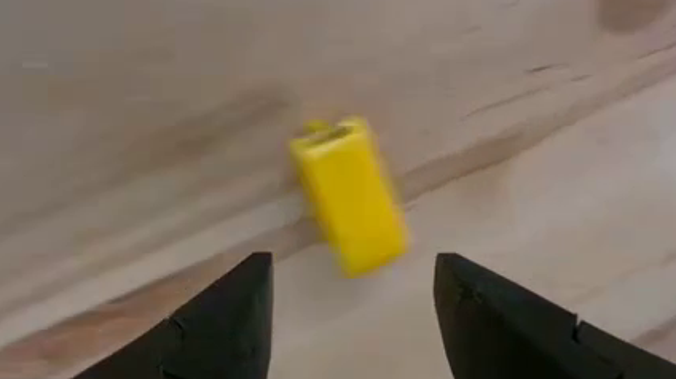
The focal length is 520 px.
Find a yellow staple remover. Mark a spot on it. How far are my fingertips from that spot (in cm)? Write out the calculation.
Where the fingertips would meet: at (354, 278), depth: about 11.0 cm
Yellow staple remover: at (349, 195), depth: about 12.5 cm
Ahead = object depth - fingertip depth = 12.5 - 11.0 = 1.5 cm
Right of the fingertips: about 0.0 cm
Down from the fingertips: about -1.7 cm
Straight-line distance = sqrt(ahead^2 + right^2 + down^2) = sqrt(1.5^2 + 0.0^2 + (-1.7)^2) = 2.3 cm
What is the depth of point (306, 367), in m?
0.177
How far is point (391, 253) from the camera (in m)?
0.131
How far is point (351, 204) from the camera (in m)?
0.125
